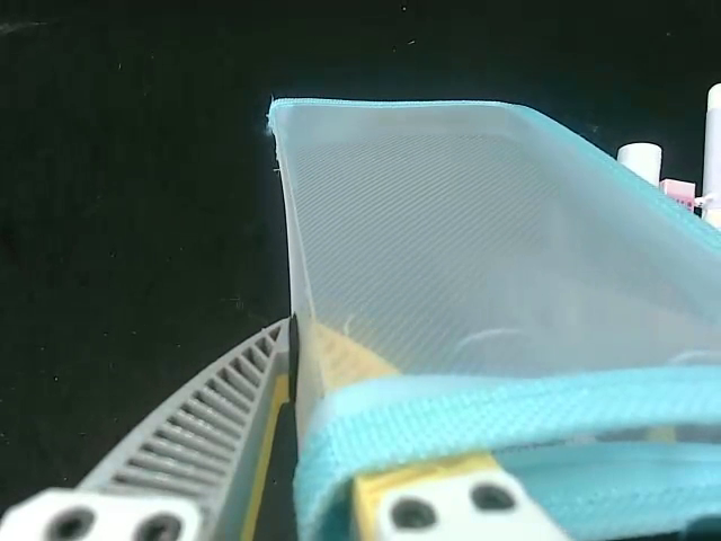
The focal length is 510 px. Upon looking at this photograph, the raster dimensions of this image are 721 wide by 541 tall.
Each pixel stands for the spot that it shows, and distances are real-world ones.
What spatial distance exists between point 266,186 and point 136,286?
89 mm

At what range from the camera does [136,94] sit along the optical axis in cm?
29.9

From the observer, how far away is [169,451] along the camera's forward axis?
0.089m

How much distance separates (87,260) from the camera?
0.922ft

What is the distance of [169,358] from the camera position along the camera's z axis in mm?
269

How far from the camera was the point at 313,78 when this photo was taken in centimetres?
30.0

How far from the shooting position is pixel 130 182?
0.950 feet

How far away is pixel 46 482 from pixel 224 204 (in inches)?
6.58

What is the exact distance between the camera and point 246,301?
0.276 meters

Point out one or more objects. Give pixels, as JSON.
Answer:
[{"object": "pouch", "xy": [474, 271]}]

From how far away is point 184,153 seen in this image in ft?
0.960

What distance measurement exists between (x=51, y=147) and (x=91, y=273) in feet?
0.257

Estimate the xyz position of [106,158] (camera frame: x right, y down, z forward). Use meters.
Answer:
(-0.137, -0.060, 0.292)

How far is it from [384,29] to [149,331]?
220 mm

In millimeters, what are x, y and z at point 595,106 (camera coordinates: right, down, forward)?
(144, -92, 300)
